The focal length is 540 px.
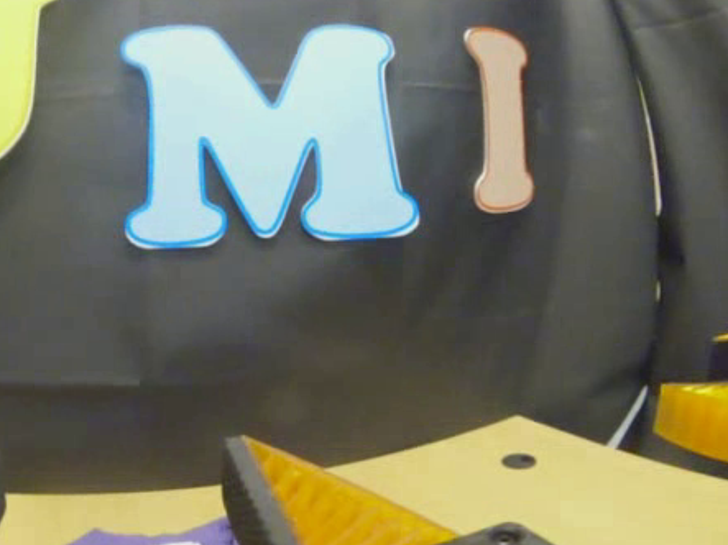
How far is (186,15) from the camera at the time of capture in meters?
0.625

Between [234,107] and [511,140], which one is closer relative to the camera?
[234,107]

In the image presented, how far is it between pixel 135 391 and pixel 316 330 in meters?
0.250

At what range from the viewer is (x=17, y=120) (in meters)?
0.525

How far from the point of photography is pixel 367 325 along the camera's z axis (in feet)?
2.384

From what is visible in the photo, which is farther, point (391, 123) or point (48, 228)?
point (391, 123)

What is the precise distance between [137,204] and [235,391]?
302 mm

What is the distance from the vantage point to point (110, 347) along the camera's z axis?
0.576 meters

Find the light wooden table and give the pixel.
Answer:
(589, 503)

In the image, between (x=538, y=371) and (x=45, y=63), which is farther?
(x=538, y=371)

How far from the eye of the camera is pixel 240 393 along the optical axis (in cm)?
66.0

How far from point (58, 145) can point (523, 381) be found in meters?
0.787

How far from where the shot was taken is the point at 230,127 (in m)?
0.631

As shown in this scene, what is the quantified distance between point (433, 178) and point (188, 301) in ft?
1.267

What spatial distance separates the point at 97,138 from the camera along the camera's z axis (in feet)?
1.870

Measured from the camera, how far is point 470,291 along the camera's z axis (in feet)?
2.489

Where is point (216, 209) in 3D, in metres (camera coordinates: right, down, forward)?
(-0.180, -0.088, 0.621)

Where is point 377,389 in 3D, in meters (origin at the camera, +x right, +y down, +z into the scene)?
(0.030, 0.188, 0.754)
